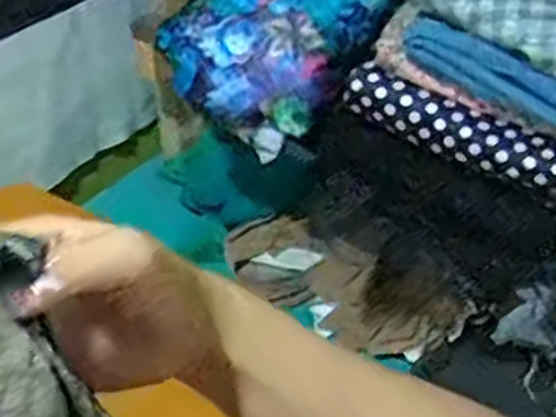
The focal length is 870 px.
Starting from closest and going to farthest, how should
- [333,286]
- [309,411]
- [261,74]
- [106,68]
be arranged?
[309,411], [261,74], [333,286], [106,68]

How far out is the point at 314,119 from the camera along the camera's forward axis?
2.912 ft

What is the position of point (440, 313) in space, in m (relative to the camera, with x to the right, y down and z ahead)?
(0.187, 0.121, 0.985)

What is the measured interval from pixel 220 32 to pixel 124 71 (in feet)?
1.078

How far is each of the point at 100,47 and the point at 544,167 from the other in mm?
667

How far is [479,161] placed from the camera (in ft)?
2.436

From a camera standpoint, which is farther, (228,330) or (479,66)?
(479,66)

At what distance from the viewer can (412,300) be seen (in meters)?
0.987

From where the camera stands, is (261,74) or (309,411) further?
(261,74)

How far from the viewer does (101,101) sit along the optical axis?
121.6 centimetres

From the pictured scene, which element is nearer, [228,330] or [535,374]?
[228,330]

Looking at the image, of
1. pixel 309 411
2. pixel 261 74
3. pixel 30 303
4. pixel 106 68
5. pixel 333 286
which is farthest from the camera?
pixel 106 68

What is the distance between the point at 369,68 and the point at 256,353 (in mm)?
460

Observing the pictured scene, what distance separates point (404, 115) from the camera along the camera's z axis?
77.1cm

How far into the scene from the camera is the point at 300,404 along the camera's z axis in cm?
36.0

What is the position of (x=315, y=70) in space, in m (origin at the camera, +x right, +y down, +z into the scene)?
(0.039, -0.142, 0.889)

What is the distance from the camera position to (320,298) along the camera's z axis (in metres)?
1.028

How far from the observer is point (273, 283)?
1.066 meters

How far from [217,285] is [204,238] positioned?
0.813m

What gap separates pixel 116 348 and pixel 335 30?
2.018ft

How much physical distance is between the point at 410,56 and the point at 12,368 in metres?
0.529

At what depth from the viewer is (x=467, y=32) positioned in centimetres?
70.7

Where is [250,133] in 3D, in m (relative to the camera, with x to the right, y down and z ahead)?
(-0.028, -0.079, 0.919)
